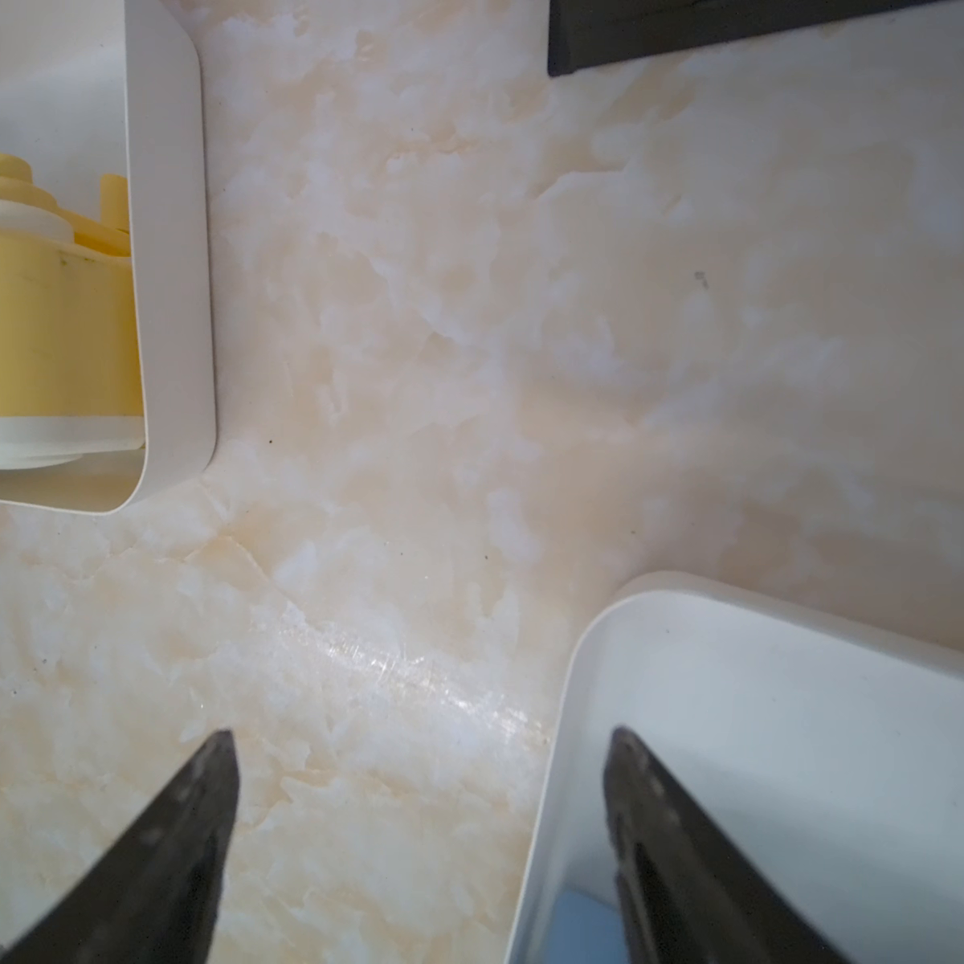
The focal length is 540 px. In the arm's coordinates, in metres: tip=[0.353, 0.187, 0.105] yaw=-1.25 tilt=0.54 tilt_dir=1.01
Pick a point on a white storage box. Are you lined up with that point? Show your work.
White storage box: pixel (59, 82)
Where the gripper would land: (524, 610)
Offset right in the picture ≈ -0.211 m
Offset up in the picture ≈ 0.201 m
Picture right, in the arm's axes = (cos(yaw), sin(yaw)) = (cos(-1.25), sin(-1.25)) = (0.315, -0.949)
Picture up, in the arm's axes = (-sin(yaw), cos(yaw)) = (0.949, 0.315)
Move = offset right × picture right + offset up × picture up = -0.211 × (0.315, -0.949) + 0.201 × (0.949, 0.315) = (0.124, 0.264) m
Target = tip + move = (0.353, 0.187) + (0.124, 0.264) = (0.477, 0.451) m
Length of the move = √(0.124² + 0.264²) = 0.292 m
Lined up (within 0.02 m)? 0.292 ≥ 0.02, so no
